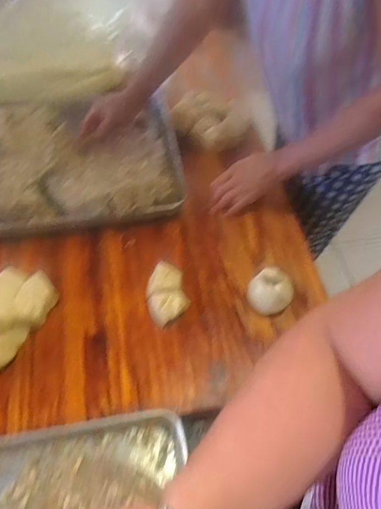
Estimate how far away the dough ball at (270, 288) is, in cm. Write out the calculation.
Endpoints: (270, 266), (270, 316)
Actual size: about 8.9 cm
Apparent size = 316 - 266 = 50 px
Focal length: about 390 px
Depth = focal length * actual size / apparent size = 390 * 8.9 / 50 = 69.4 cm
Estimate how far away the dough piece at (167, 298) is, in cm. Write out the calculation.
Endpoints: (158, 262), (173, 321)
Actual size: about 10.9 cm
Apparent size = sqrt((173 - 158)^2 + (321 - 262)^2) = 61 px
Depth = focal length * actual size / apparent size = 390 * 10.9 / 61 = 69.7 cm
